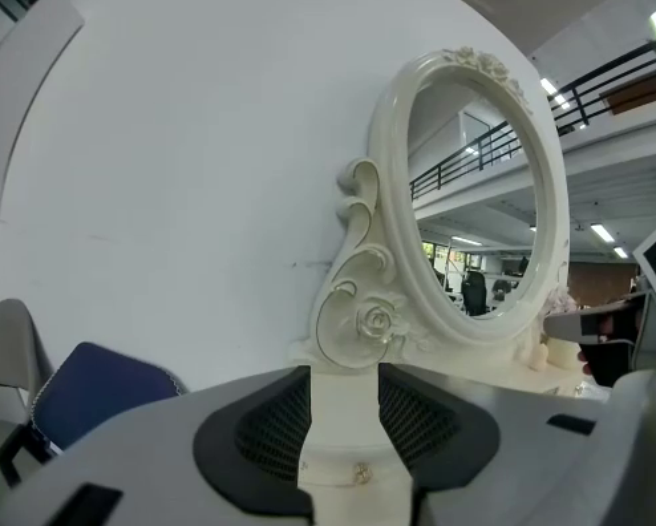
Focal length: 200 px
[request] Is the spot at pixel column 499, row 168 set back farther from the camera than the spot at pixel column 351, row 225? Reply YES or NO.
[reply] YES
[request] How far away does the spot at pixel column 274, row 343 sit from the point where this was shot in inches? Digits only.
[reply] 12
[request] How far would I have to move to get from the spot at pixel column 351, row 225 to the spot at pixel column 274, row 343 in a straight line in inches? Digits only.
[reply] 9
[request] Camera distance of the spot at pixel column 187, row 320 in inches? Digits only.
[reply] 11
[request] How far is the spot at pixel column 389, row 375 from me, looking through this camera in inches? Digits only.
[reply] 3
